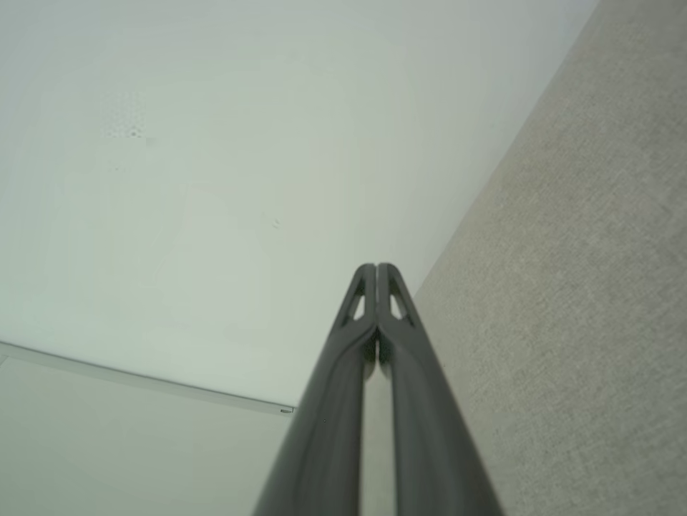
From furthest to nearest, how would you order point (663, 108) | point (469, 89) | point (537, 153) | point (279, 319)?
point (279, 319) → point (469, 89) → point (537, 153) → point (663, 108)

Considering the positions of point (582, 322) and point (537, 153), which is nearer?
point (582, 322)

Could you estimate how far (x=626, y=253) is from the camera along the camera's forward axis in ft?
0.572

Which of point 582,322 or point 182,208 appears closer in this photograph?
point 582,322

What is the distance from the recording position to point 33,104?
2.009 feet

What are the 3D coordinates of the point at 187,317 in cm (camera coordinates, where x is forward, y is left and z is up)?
(88.8, 38.2, -14.6)

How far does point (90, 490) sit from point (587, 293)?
103.7cm

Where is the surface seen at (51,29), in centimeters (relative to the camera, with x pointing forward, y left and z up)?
(53.1, 44.1, 34.4)

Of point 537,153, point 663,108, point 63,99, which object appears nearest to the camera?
point 663,108

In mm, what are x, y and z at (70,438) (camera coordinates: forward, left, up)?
(846, 641, -423)

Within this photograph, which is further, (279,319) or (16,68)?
(279,319)

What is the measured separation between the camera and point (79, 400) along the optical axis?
3.012ft

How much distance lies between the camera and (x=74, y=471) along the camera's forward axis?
31.42 inches

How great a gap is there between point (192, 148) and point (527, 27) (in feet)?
1.813

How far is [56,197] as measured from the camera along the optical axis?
724mm

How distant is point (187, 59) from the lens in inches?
21.04

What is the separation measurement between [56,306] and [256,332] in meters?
0.523

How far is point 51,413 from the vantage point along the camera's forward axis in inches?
34.32

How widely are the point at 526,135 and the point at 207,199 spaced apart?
0.558 m

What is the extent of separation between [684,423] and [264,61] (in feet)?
1.935

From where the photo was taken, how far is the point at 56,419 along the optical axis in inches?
34.11

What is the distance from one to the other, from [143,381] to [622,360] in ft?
3.781

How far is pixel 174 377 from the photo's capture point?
105.1 centimetres
